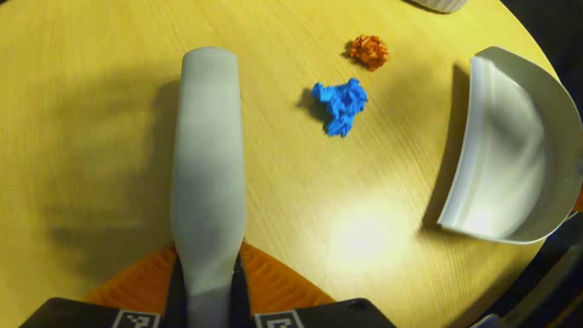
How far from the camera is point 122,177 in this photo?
0.164 m

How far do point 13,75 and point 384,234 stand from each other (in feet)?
1.250

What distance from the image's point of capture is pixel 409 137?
223mm

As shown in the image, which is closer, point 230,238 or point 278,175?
point 230,238

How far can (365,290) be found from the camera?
0.649ft

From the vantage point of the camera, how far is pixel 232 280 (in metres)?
0.109

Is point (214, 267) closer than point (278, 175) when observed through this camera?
Yes

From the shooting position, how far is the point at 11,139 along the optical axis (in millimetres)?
140

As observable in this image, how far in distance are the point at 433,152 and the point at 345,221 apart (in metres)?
0.110

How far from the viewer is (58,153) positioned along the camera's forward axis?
152 millimetres

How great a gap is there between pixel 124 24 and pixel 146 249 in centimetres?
22.2

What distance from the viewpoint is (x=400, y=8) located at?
0.254m

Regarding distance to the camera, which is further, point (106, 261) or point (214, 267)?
point (106, 261)

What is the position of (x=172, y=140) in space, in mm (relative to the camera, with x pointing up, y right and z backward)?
(18, -83, -175)

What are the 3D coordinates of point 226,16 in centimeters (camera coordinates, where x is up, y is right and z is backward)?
(14.8, -5.0, -20.2)

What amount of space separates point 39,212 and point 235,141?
0.177m

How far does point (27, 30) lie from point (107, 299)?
31.9 centimetres

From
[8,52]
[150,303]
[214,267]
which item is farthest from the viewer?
[8,52]

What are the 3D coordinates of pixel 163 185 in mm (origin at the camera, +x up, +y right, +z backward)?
(-18, -86, -169)

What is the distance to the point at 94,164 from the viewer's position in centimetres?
16.0

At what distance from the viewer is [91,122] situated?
0.531 ft

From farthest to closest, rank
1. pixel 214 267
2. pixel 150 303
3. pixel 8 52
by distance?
pixel 8 52 > pixel 214 267 > pixel 150 303

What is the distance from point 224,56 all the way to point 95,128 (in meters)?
0.122
